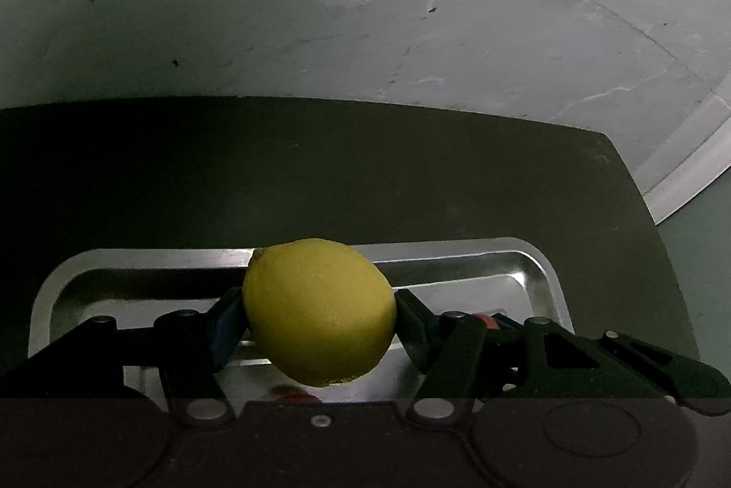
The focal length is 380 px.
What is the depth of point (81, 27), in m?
0.184
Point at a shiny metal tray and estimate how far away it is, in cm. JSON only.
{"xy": [540, 277], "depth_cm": 22.6}
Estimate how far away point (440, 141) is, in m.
0.288
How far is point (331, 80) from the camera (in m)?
0.270
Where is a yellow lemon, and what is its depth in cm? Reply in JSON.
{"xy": [319, 311], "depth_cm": 12.0}
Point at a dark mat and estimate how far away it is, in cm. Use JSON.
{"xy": [265, 179], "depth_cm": 23.1}
